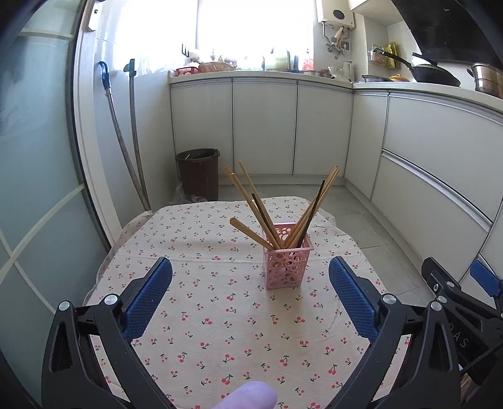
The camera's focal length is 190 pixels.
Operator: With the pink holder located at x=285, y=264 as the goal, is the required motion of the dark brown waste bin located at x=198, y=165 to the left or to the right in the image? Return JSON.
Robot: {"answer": "right"}
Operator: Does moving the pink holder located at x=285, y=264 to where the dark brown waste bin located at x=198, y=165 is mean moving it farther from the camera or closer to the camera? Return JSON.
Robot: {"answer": "farther"}
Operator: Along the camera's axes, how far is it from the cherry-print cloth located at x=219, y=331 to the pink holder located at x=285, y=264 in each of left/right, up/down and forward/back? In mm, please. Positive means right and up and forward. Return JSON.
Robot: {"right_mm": 108, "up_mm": 104, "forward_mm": 45}
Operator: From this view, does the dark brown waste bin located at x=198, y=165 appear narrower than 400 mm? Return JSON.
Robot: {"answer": true}
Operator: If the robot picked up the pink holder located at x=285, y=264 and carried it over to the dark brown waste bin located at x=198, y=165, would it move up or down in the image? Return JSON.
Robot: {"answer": "up"}
